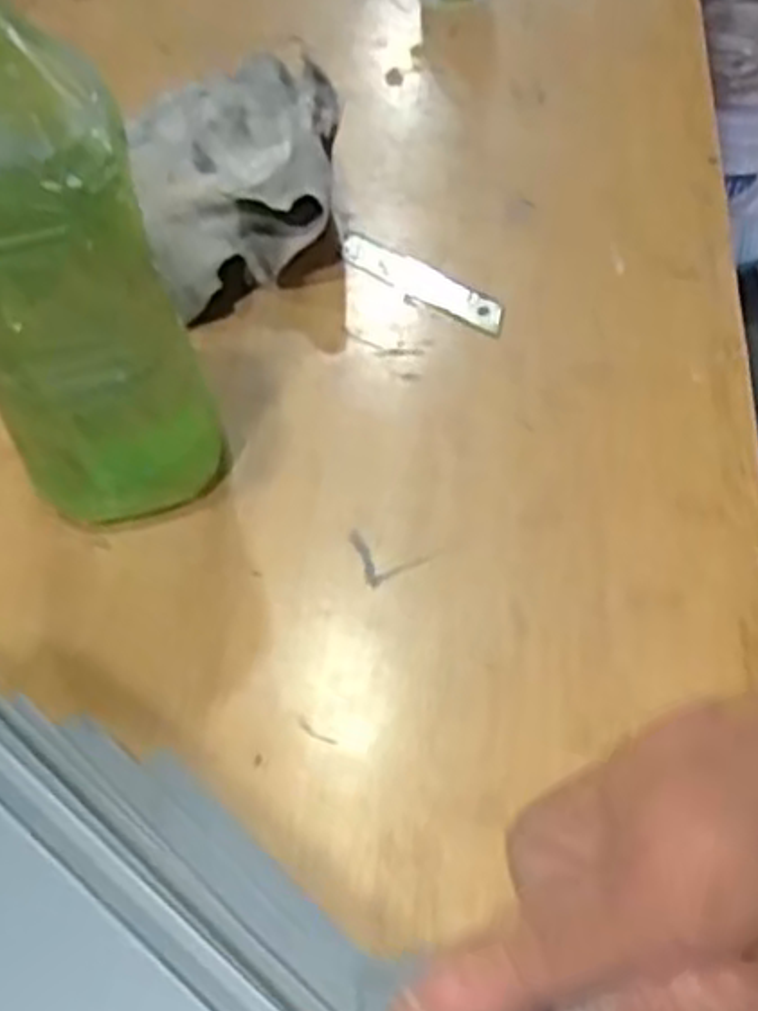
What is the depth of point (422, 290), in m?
0.526
